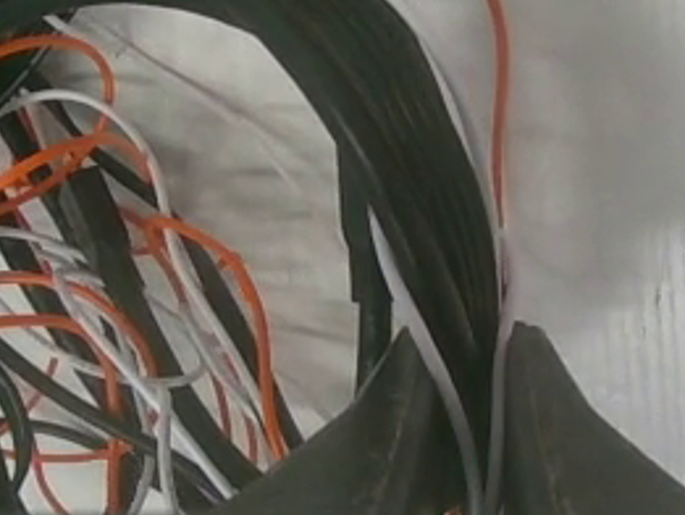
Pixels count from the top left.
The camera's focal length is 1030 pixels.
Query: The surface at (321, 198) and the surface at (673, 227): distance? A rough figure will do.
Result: 8 centimetres.
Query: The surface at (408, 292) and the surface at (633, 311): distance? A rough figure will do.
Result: 9 centimetres.
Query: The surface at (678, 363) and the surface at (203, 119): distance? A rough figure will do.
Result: 11 centimetres.
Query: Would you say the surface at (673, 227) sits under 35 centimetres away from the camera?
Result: Yes.
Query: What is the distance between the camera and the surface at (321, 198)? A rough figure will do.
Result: 23 centimetres.
